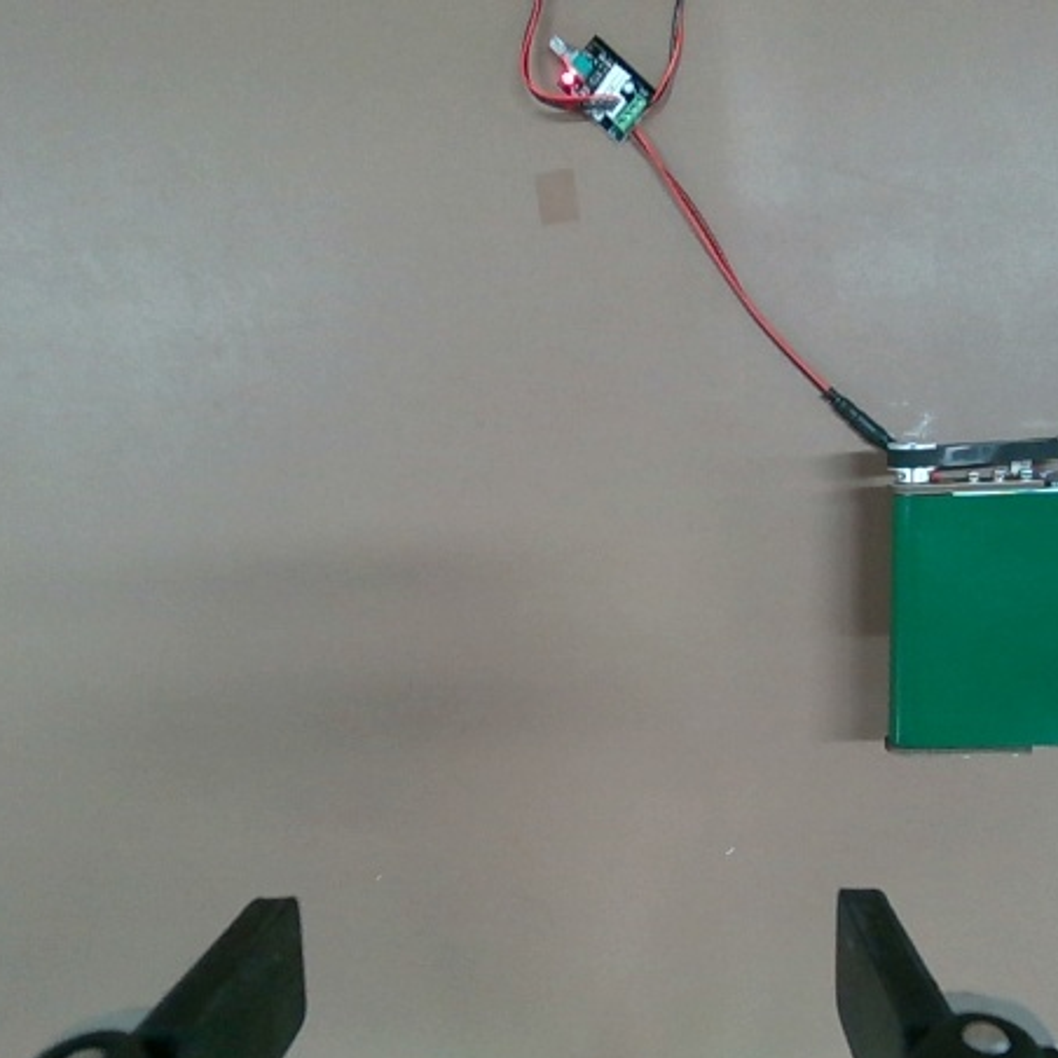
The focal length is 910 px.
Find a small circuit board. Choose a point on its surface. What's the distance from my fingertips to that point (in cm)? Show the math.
Where the fingertips would meet: at (575, 915), depth ≈ 16.4 cm
Small circuit board: at (595, 64), depth ≈ 51.9 cm
Ahead = object depth − fingertip depth = 51.9 − 16.4 = 35.5 cm
Right of the fingertips ≈ -1.1 cm
Down from the fingertips ≈ -35.5 cm
Straight-line distance = √(ahead² + right² + down²) = √(35.5² + (-1.1)² + (-35.5)²) = 50.2 cm
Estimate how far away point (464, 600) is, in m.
0.597
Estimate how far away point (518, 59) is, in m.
0.527
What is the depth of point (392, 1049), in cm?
67.1
